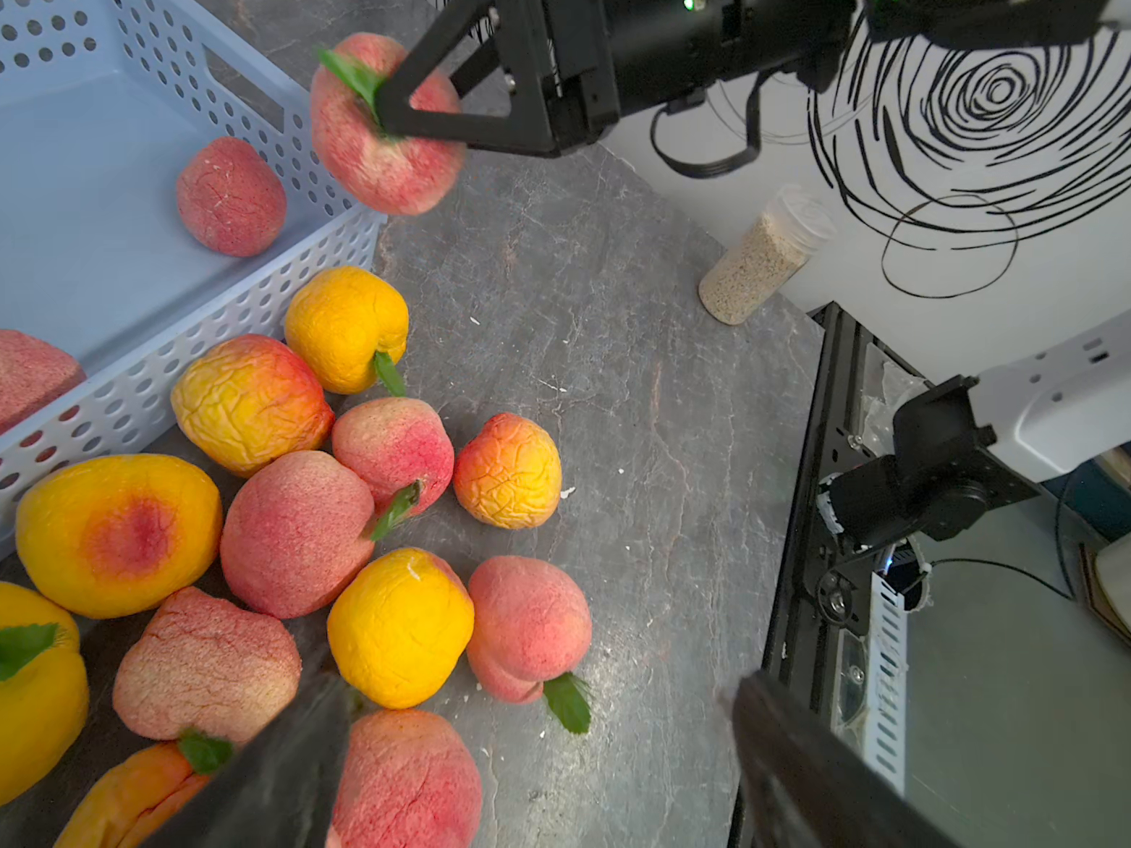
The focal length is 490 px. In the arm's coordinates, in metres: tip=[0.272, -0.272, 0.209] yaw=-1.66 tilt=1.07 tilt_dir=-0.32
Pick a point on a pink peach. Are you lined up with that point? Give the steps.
Pink peach: pixel (409, 781)
Where the gripper would land if lowered straight down: (408, 718)
Offset right in the picture ≈ 0.000 m
Offset up in the picture ≈ -0.020 m
Picture right, in the arm's axes = (cos(yaw), sin(yaw)) = (cos(-1.66), sin(-1.66)) = (-0.089, -0.996)
Picture up, in the arm's axes = (-sin(yaw), cos(yaw)) = (0.996, -0.089)
Move = offset right × picture right + offset up × picture up = 0.000 × (-0.089, -0.996) + (-0.020) × (0.996, -0.089) = (-0.020, 0.002) m
Goal = tip + move = (0.272, -0.272) + (-0.020, 0.002) = (0.252, -0.270) m
Length of the move = √((-0.020)² + 0.002²) = 0.02010 m
Lined up (within 0.02 m)? 0.02010 ≥ 0.02, so no
